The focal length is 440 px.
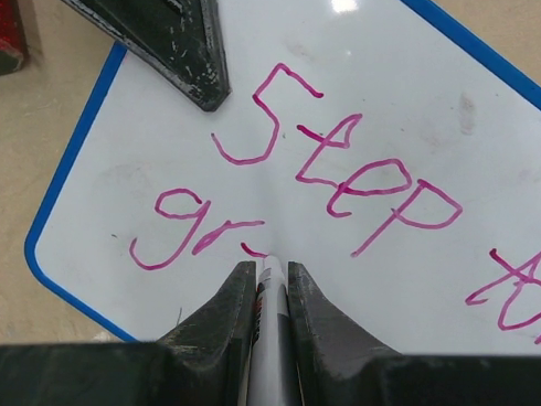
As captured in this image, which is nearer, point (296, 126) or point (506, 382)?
point (506, 382)

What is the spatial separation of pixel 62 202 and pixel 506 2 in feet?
0.91

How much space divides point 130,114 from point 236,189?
0.182ft

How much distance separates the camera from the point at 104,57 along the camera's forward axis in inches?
10.35

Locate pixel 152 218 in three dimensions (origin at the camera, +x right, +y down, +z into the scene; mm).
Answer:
(-54, 8, 202)

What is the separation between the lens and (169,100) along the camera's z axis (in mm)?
182

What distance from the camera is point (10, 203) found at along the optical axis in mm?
258

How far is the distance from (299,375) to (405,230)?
0.10m

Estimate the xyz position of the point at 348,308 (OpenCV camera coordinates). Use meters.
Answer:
(0.035, 0.048, 0.195)

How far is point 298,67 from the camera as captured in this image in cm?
16.6

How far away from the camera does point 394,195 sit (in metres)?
0.17

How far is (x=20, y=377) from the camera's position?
0.107 ft

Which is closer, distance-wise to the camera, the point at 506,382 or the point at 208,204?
the point at 506,382

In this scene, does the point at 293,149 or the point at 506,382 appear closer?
the point at 506,382

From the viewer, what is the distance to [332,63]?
0.533ft

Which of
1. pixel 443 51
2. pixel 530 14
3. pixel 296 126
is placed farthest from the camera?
pixel 530 14

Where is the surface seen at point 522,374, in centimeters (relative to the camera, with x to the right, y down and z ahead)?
(2.0, 1.3, 3.3)

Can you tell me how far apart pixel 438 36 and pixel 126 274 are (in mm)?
172

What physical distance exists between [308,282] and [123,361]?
9.9 centimetres

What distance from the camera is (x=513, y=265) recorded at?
172mm

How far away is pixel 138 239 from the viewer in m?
0.21

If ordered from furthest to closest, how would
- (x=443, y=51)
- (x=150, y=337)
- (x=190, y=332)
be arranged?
(x=150, y=337) > (x=443, y=51) > (x=190, y=332)

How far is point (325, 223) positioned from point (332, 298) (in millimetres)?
37
